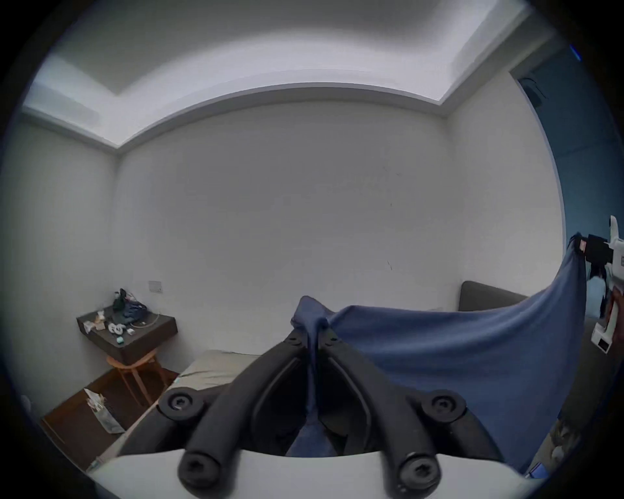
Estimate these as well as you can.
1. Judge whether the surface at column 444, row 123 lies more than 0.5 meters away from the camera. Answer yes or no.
Yes.
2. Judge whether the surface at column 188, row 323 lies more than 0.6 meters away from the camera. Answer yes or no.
Yes.
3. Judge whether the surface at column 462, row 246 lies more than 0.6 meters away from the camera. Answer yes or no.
Yes.
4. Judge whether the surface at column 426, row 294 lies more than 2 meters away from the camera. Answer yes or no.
No.
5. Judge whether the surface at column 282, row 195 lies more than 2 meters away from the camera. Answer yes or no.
No.
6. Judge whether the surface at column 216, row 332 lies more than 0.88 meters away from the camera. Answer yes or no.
Yes.
